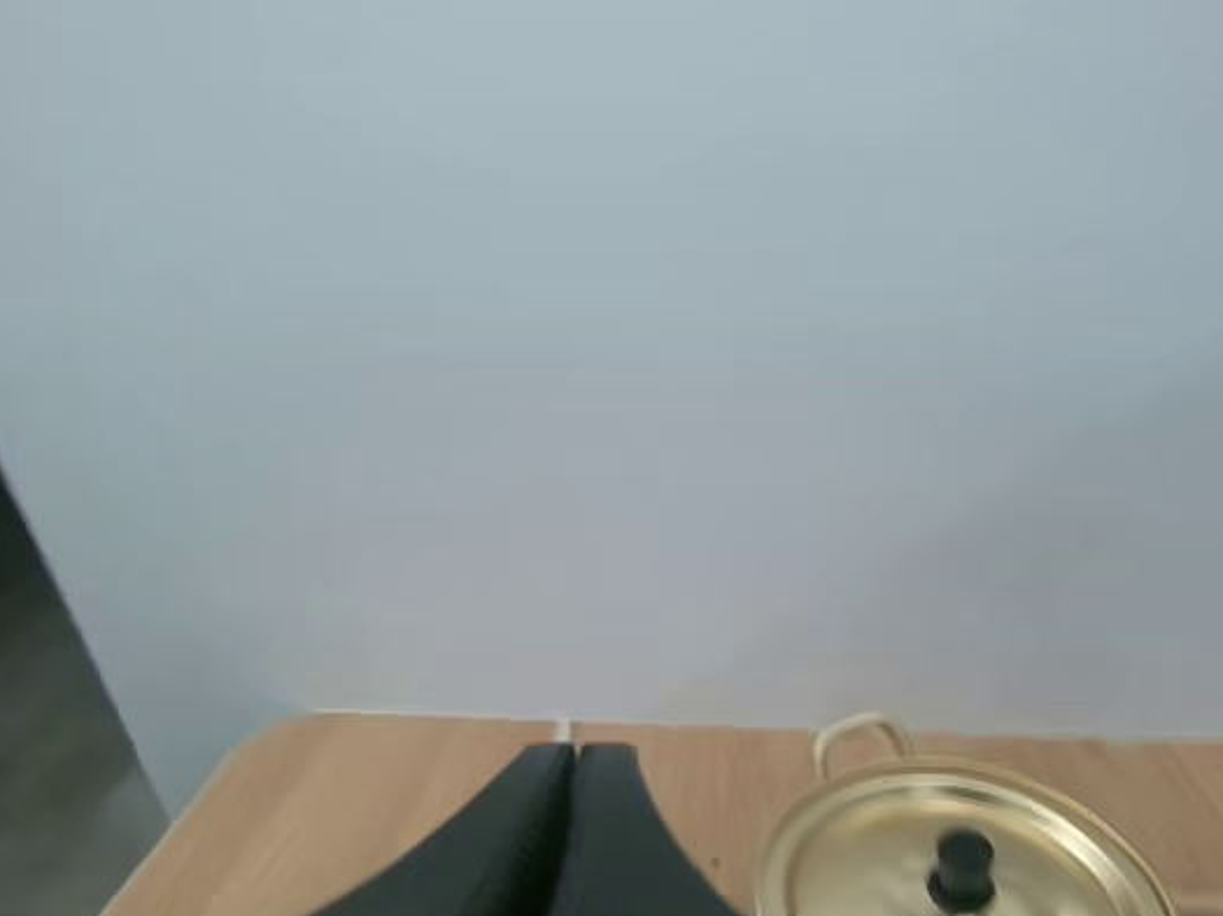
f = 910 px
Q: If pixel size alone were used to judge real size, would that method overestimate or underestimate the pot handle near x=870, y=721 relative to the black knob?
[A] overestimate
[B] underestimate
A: B
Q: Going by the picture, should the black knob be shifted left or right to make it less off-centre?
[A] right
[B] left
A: B
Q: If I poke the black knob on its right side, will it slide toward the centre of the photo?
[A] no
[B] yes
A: B
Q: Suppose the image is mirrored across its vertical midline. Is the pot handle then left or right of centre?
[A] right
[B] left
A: B
